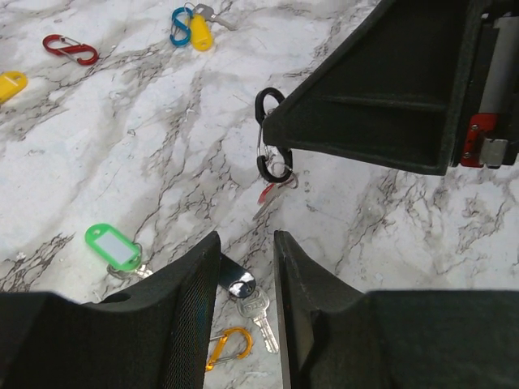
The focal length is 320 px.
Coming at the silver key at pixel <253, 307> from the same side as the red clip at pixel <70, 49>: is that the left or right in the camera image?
left

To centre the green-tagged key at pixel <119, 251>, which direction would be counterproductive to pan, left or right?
right

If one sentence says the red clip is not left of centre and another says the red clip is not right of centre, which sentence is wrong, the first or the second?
the first

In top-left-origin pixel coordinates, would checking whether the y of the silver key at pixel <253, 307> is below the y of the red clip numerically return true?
no

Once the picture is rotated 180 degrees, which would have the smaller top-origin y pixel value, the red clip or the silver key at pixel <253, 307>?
the silver key

